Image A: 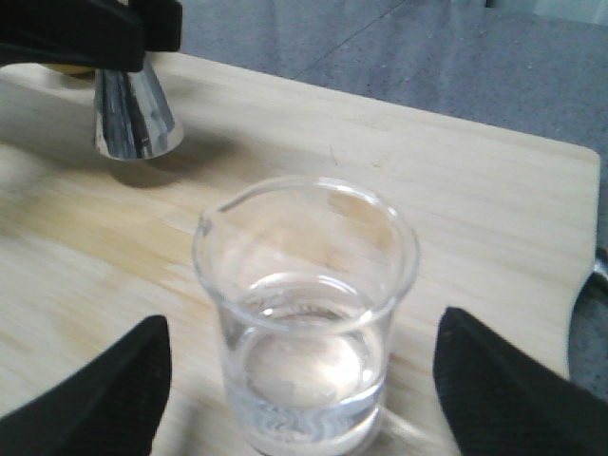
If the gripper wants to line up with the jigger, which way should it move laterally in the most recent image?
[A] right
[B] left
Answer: [B]
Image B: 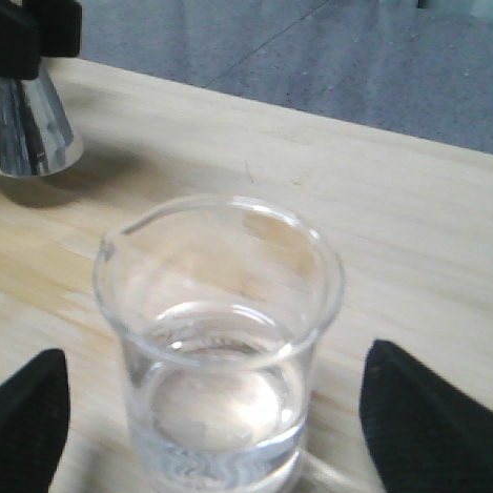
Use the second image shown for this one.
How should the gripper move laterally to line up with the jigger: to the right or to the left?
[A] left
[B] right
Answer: [A]
